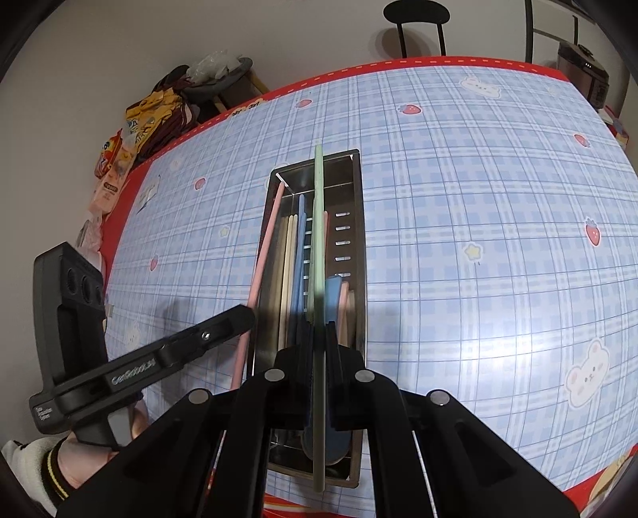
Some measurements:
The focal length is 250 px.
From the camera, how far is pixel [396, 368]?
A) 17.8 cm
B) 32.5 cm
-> A) 17.8 cm
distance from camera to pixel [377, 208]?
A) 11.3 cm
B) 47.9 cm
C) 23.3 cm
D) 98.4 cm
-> C) 23.3 cm
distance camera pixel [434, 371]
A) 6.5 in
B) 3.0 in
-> A) 6.5 in
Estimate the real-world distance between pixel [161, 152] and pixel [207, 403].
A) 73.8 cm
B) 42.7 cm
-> A) 73.8 cm
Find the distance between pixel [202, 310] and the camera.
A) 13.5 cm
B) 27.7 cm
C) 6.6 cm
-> B) 27.7 cm
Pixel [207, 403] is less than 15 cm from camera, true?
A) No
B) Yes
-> B) Yes
